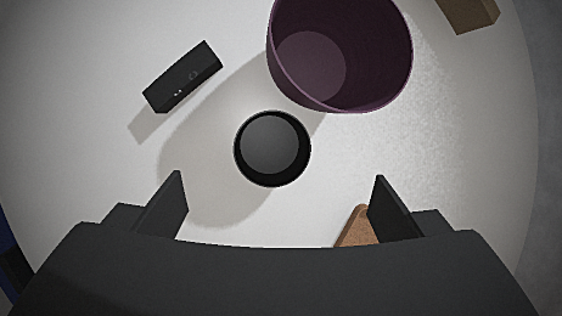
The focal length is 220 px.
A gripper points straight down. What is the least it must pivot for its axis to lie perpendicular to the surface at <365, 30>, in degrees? 84
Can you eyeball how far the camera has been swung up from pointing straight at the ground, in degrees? 13
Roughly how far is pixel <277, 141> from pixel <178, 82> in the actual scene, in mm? 91
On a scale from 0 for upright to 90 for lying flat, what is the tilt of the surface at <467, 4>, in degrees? 0
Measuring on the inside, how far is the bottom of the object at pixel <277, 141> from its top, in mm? 26
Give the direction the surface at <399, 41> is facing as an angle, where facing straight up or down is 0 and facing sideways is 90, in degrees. 89
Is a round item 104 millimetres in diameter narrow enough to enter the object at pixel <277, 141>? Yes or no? No
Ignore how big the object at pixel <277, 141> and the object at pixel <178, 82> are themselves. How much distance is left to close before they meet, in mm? 47
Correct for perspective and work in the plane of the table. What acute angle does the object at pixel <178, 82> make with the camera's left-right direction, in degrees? 37
